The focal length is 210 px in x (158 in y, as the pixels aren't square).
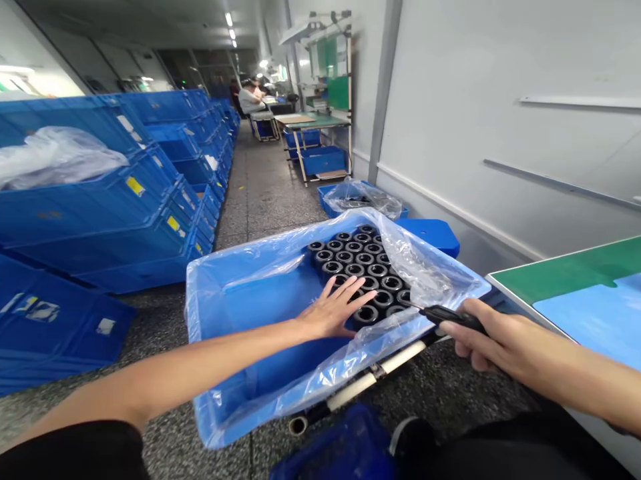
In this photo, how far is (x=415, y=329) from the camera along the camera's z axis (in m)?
0.34

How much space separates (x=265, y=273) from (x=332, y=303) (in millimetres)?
273

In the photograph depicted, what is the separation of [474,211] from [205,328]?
1362 millimetres

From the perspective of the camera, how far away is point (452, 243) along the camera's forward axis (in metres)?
0.99

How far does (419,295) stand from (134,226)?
123.2cm

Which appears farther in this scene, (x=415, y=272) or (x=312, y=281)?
(x=312, y=281)

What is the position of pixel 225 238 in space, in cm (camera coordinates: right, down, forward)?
(-87.3, -2.3, 198.2)

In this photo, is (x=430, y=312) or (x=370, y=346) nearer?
(x=430, y=312)

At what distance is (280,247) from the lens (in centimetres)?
55.5

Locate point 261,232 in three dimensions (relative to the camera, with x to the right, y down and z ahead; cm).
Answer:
(-56.2, -9.4, 201.5)

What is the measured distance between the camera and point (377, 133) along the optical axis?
70.54 inches

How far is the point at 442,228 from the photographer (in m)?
1.07

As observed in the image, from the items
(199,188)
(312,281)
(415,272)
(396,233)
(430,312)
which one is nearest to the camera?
(430,312)

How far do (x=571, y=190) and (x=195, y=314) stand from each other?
53.06 inches

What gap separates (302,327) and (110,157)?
126.0 cm

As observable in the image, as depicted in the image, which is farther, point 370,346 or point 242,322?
point 242,322

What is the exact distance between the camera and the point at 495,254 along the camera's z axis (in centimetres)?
114.1

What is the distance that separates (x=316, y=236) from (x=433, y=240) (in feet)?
2.46

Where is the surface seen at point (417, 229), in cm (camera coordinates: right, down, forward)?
(53.3, -7.5, 110.4)

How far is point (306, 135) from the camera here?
9.503ft

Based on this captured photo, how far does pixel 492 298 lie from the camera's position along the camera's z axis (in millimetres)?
424

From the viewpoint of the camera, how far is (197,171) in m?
1.95

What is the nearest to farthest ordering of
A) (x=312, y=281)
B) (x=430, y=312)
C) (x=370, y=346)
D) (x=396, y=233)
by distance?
(x=430, y=312) → (x=370, y=346) → (x=396, y=233) → (x=312, y=281)
